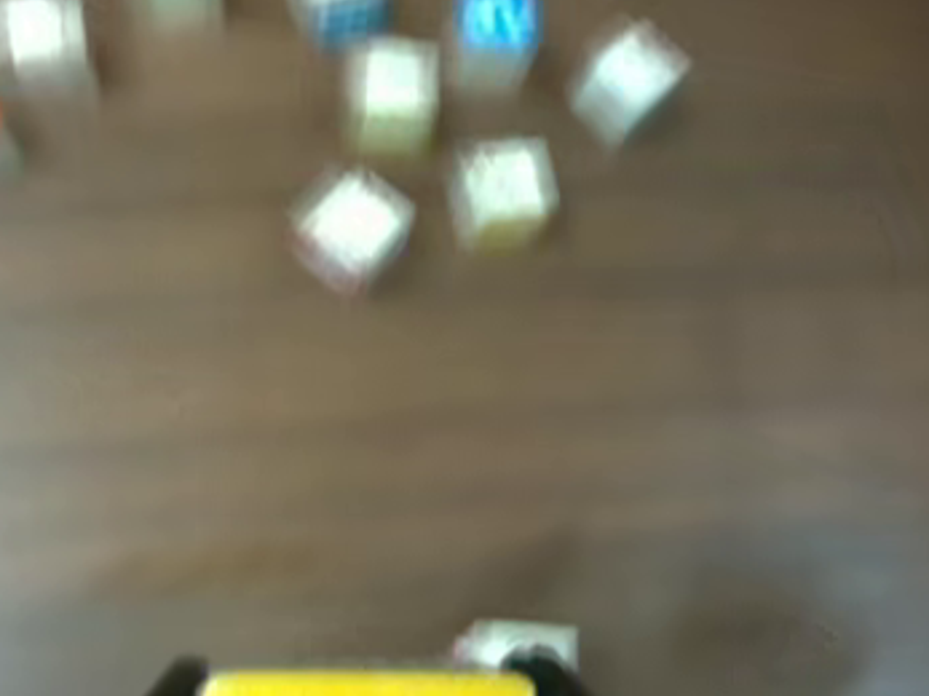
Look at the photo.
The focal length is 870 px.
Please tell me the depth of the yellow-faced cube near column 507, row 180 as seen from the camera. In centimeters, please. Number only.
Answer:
35.3
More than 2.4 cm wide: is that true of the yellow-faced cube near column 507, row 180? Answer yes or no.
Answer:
Yes
